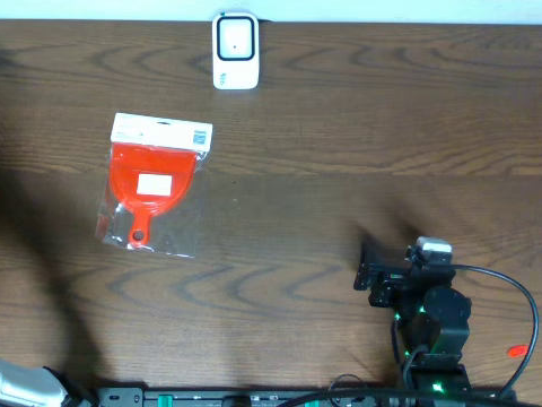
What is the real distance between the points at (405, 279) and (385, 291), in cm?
3.4
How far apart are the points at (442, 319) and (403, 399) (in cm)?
11.8
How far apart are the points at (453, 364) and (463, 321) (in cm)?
7.7
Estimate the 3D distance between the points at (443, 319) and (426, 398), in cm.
9.9
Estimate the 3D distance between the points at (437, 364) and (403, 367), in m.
0.04
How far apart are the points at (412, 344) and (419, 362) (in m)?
0.03
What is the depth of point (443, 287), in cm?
66.3
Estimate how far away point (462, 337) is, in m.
0.62
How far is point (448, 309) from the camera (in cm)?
63.9
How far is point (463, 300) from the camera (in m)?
0.65
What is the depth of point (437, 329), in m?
0.63
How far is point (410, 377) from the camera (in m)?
0.66
